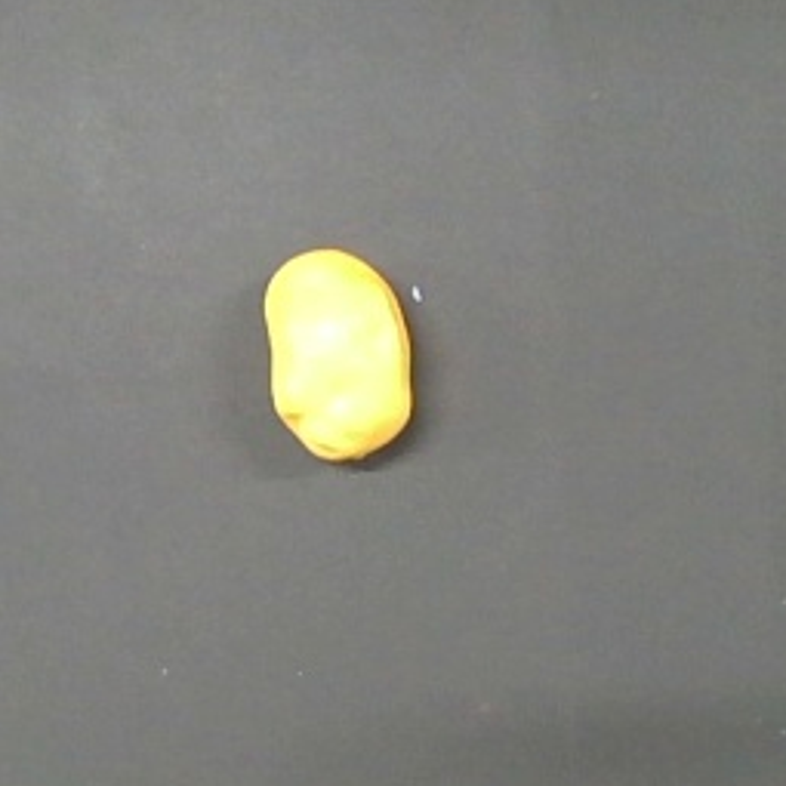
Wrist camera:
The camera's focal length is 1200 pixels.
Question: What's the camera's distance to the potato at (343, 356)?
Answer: Around 52.1 cm.

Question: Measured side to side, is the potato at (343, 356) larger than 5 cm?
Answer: Yes.

